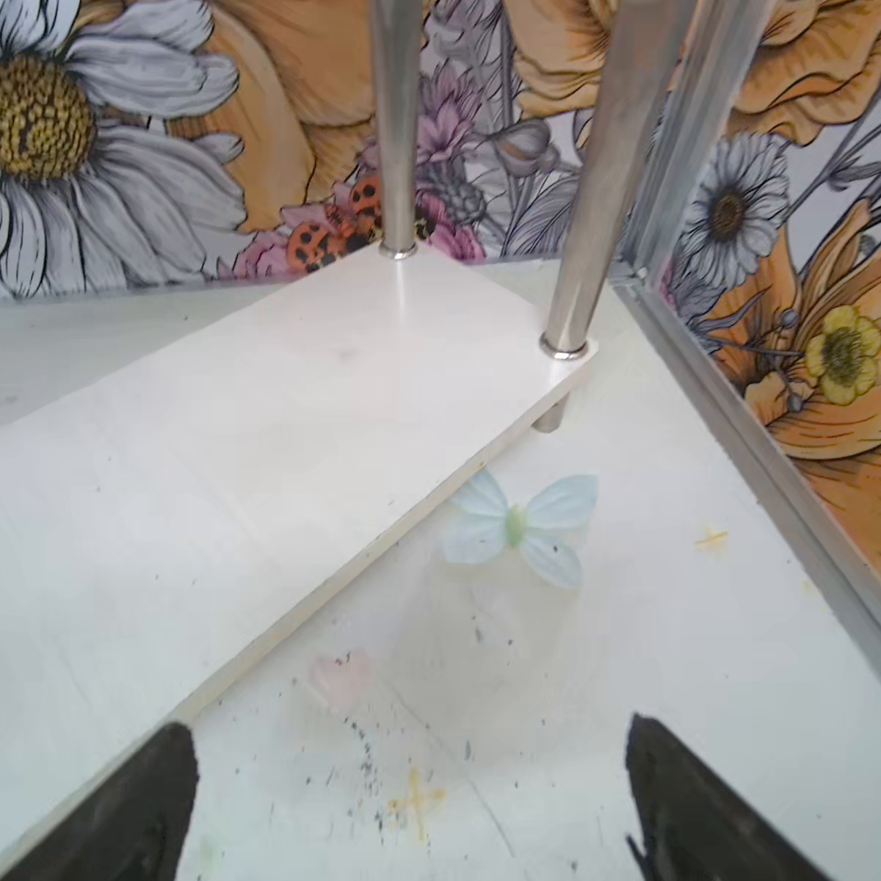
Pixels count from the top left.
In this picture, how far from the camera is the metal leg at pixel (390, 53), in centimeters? Close to 29.9 cm.
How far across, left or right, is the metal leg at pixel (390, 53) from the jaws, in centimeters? About 0.7 cm to the left.
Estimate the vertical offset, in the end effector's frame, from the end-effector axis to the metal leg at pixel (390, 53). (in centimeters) A correction of 16.2 cm up.
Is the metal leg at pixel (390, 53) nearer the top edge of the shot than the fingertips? Yes.
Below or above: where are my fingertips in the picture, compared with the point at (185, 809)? In the picture, the fingertips are above the point at (185, 809).
